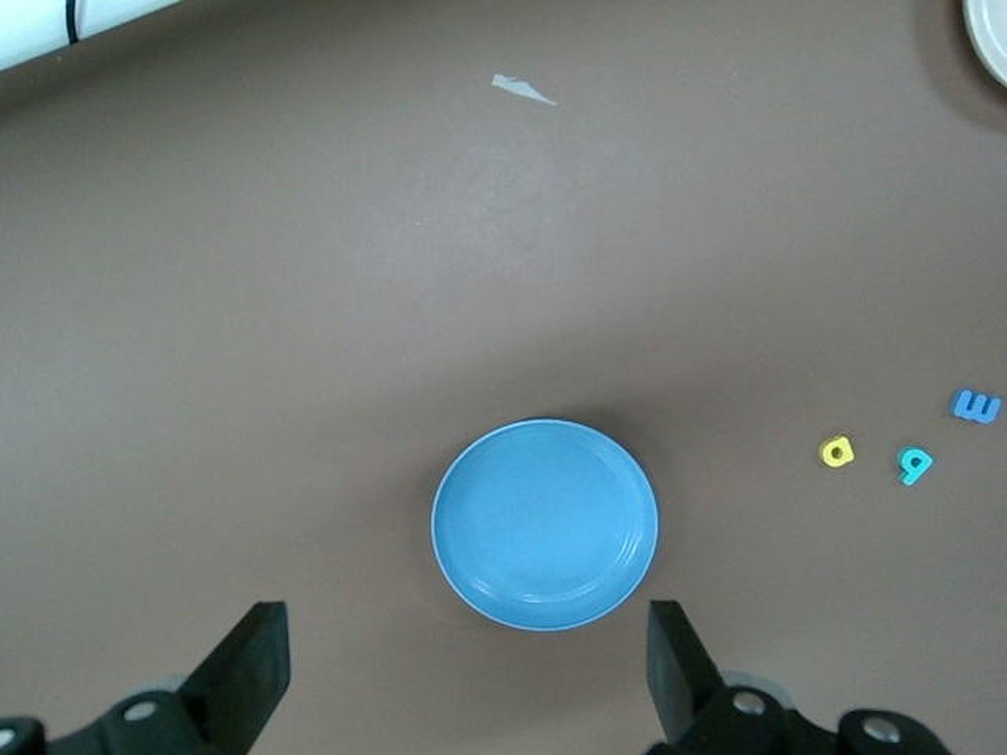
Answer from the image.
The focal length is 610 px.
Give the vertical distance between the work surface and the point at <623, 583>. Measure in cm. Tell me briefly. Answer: Its height is 2 cm.
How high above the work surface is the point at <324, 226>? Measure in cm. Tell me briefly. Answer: It's 0 cm up.
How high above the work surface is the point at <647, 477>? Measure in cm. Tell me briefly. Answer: It's 3 cm up.
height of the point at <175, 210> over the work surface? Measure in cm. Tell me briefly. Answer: It's 0 cm up.
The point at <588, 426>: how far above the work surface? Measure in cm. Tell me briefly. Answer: It's 2 cm up.
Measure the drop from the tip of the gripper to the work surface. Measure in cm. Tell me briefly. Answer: The drop is 37 cm.
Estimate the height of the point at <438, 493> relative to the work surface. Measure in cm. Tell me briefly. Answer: Its height is 3 cm.
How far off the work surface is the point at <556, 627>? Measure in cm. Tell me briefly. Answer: Its height is 3 cm.
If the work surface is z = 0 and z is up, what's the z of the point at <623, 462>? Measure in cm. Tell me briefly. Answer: Its height is 2 cm.
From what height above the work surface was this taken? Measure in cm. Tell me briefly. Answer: The camera is at 52 cm.
